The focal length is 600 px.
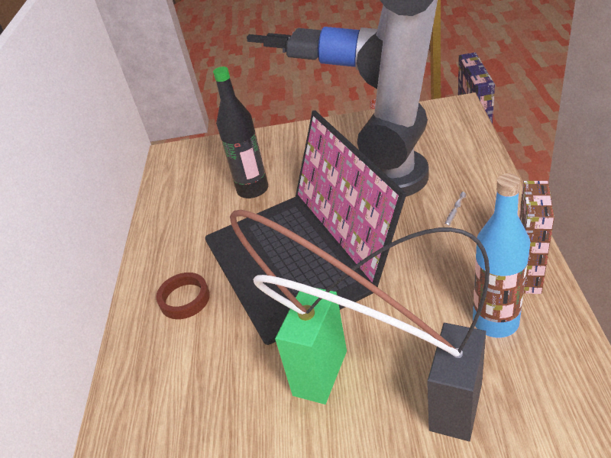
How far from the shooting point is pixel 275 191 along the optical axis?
54.11 inches

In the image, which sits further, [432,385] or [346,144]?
[346,144]

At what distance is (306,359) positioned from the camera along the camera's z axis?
0.876 metres

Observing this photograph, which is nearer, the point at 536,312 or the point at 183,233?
the point at 536,312

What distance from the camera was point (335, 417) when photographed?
93.2cm

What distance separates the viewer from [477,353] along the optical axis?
32.24 inches

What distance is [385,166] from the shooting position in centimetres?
125.0

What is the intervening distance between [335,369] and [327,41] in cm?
64.9

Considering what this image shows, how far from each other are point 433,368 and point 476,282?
0.198 meters

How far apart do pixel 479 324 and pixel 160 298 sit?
0.583 m

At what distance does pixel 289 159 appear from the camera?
145.9 centimetres

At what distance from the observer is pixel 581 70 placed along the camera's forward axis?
1.440 metres

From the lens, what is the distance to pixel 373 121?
1206 mm

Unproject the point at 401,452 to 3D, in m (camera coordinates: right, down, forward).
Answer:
(0.139, 0.324, 0.874)

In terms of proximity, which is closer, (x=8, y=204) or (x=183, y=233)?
(x=8, y=204)

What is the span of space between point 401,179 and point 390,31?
0.329 metres

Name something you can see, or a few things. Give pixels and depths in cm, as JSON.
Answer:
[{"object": "bottle", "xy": [239, 140], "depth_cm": 126.4}, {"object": "laptop", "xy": [322, 214], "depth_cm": 123.1}]

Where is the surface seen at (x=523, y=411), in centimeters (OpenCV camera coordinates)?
(32.3, 27.0, 89.2)
